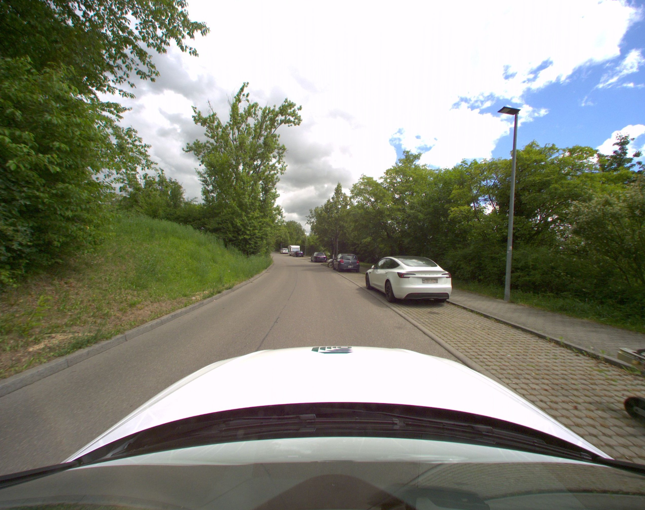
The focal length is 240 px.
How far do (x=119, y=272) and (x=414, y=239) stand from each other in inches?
618

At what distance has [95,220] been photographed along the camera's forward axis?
18.5 feet

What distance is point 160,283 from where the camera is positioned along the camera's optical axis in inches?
312

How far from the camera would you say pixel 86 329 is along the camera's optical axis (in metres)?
4.09

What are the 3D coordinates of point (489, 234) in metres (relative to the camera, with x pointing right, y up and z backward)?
(7.86, 0.97, -11.35)

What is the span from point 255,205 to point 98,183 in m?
16.4

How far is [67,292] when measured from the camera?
5.08 meters

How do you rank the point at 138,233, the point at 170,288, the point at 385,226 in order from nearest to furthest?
1. the point at 170,288
2. the point at 138,233
3. the point at 385,226

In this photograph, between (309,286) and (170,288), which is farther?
(309,286)

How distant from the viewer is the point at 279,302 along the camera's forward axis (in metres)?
7.92

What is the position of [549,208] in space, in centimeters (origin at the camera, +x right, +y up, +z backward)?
(887, 178, -934)

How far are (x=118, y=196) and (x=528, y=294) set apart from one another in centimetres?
1177

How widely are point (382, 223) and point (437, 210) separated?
8651 millimetres

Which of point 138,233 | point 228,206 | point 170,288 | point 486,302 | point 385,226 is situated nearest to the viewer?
point 486,302

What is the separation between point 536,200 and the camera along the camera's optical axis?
8088 millimetres

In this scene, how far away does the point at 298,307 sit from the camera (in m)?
7.21

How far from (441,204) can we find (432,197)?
672mm

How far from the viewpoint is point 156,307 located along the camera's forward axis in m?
6.11

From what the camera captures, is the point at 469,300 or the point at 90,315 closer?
the point at 90,315

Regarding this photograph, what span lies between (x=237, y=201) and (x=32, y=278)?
69.5 ft

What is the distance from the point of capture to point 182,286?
27.5 ft

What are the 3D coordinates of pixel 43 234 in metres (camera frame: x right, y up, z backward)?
(-5.12, 0.37, -4.62)

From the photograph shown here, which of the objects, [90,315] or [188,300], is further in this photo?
[188,300]
